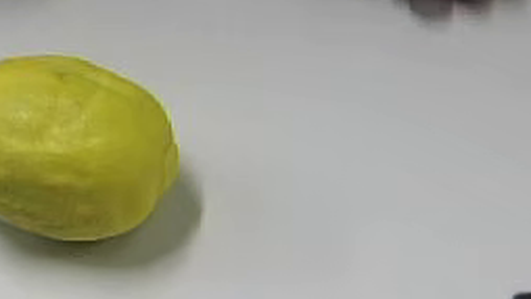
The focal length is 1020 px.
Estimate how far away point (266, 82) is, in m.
0.456
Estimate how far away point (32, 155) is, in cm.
36.4
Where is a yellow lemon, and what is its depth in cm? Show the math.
Position in the image: (57, 147)
Edge pixels: (15, 228), (97, 66)
Size in the image = √((97 − 15)² + (228 − 66)²) = 182 px
Real size ≈ 6.8 cm
Depth = focal length × real size / size in the image = 1020 × 6.8 / 182 = 38.1 cm
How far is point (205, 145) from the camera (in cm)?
43.6
